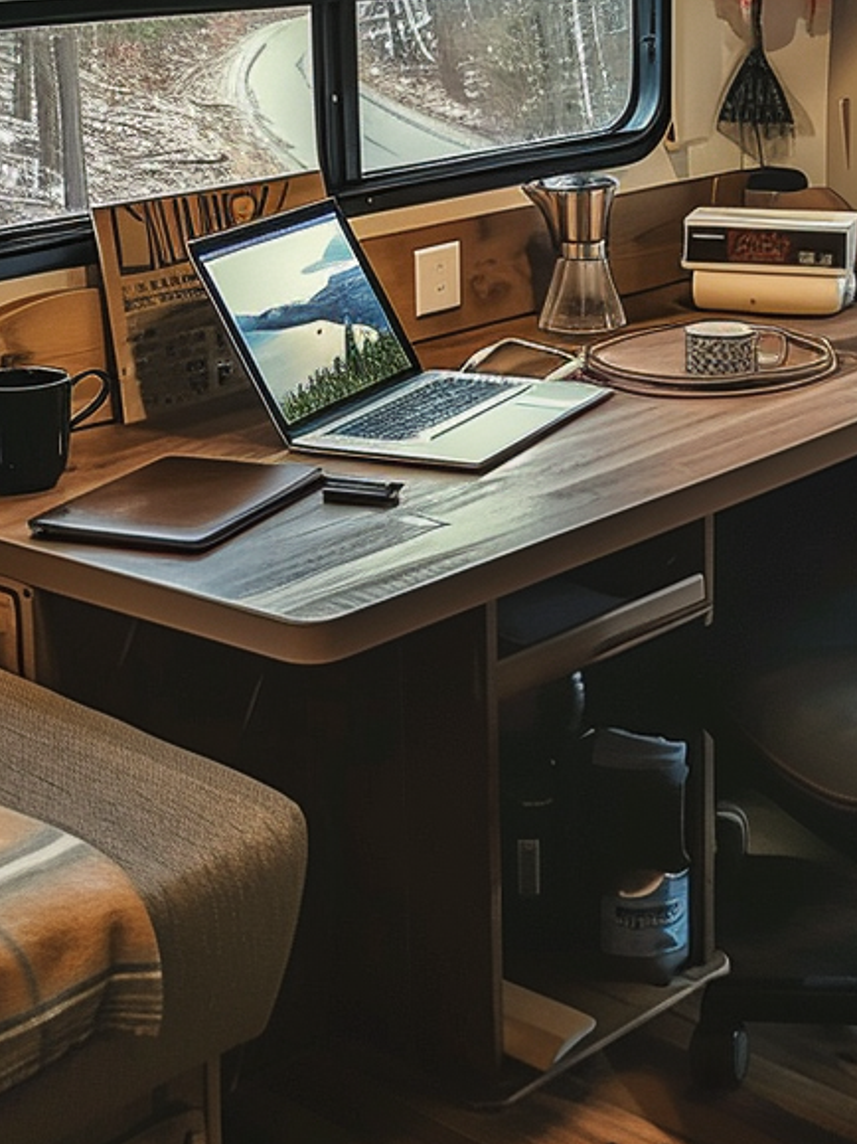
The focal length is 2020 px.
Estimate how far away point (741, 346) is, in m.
2.77
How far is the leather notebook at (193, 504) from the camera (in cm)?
219.5
